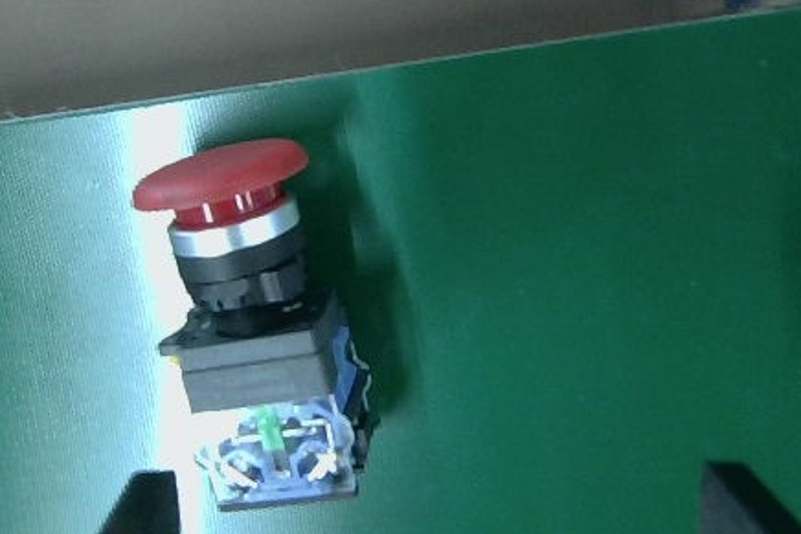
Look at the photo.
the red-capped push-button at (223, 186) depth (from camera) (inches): 7
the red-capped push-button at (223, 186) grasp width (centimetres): 2
